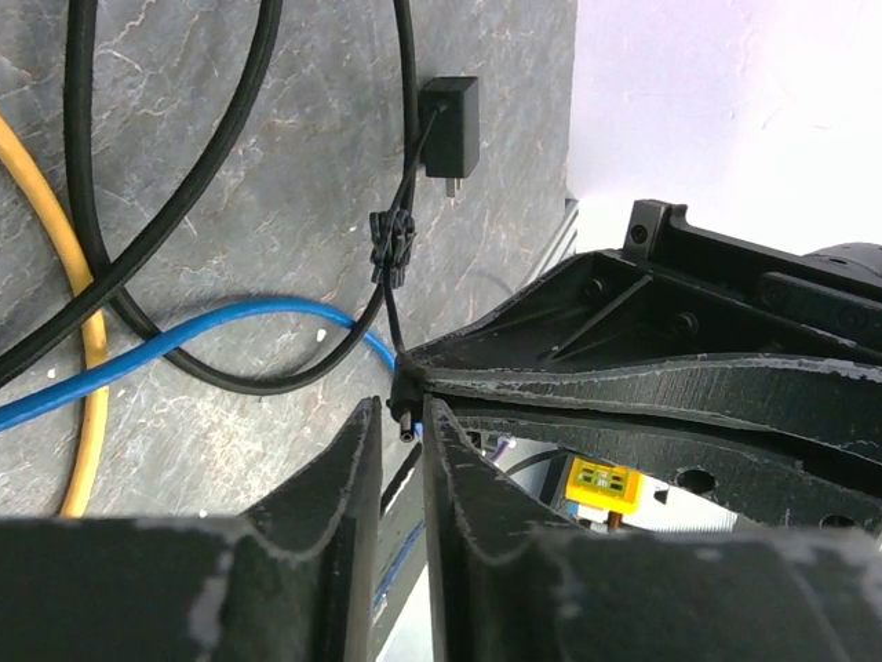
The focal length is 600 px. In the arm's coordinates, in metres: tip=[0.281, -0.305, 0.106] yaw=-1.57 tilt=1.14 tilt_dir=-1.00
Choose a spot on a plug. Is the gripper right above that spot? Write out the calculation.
Plug: pixel (449, 95)
Where the gripper would land: (157, 344)
Offset right in the image ≈ 0.204 m
Offset up in the image ≈ 0.075 m
Image right, in the arm's axes = (cos(yaw), sin(yaw)) = (cos(-1.57), sin(-1.57)) = (0.001, -1.000)
Image up, in the arm's axes = (-sin(yaw), cos(yaw)) = (1.000, 0.001)
Move = offset right · image right + offset up · image up = 0.204 · (0.001, -1.000) + 0.075 · (1.000, 0.001) = (0.075, -0.204) m
Target = tip + move = (0.281, -0.305) + (0.075, -0.204) = (0.356, -0.509) m
Length of the move = √(0.075² + (-0.204)²) = 0.217 m
Lined up (within 0.02 m)? 0.217 ≥ 0.02, so no
